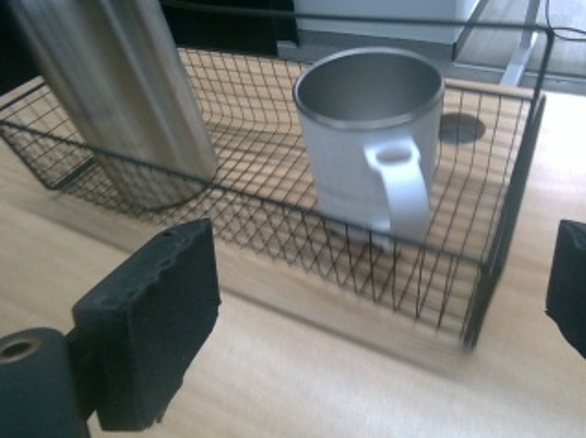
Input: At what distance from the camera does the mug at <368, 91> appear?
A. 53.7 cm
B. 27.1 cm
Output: B
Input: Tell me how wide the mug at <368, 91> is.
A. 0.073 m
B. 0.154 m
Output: A
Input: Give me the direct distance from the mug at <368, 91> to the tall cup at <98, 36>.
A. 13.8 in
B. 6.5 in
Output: B
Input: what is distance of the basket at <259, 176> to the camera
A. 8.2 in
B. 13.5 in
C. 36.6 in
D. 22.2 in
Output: B
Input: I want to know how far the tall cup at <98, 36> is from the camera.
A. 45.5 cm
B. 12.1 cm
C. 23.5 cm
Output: C
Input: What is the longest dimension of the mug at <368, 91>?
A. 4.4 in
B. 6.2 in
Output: A
